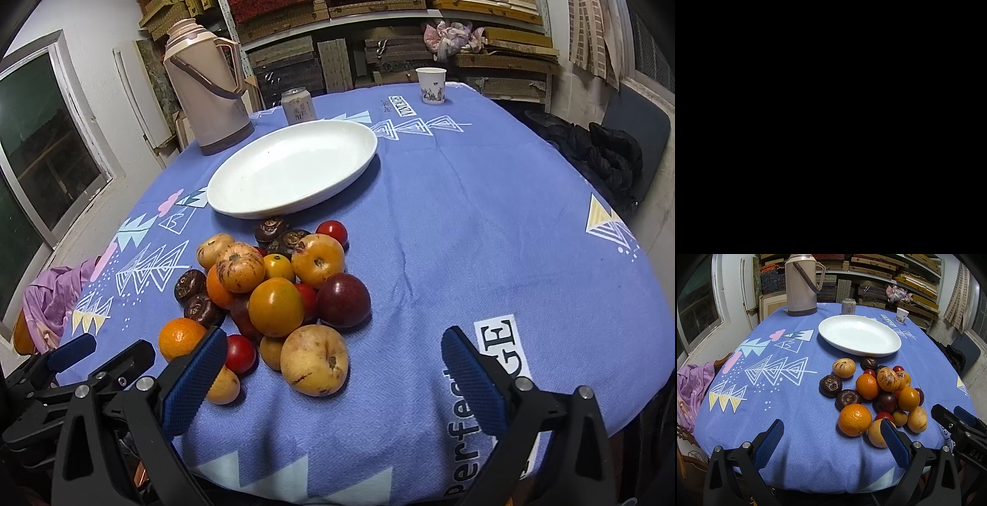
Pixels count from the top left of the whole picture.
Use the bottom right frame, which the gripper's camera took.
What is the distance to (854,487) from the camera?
11.5 centimetres

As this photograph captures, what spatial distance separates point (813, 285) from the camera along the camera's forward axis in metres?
0.383

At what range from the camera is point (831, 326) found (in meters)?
0.370

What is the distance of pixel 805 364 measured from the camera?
0.869 ft

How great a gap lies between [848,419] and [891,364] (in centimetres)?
21.7

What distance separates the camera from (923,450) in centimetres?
5.4

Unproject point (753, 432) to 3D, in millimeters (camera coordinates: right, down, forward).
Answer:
(-133, 79, 157)

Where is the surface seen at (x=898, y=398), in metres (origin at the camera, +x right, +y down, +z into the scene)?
(0.105, 0.019, 0.168)

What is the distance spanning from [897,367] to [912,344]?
246 mm

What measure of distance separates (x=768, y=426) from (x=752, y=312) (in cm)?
168.1

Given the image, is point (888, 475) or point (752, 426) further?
point (752, 426)

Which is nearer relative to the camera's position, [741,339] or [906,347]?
[906,347]

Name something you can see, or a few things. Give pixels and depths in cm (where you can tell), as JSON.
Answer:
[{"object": "tan thermos jug", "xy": [802, 285], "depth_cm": 37.4}, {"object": "empty white oval plate", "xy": [859, 335], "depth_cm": 35.6}, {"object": "large orange", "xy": [854, 419], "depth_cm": 14.3}, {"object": "purple cloth", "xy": [690, 387]}, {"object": "drink can", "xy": [848, 306], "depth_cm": 43.6}, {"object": "paper cup", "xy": [902, 315], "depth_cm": 48.0}]

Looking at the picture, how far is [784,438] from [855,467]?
112mm

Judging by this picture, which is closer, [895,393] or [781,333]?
[895,393]

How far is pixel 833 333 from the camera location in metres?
0.348

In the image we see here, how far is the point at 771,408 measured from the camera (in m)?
0.190

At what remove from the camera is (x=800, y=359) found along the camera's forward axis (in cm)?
27.5
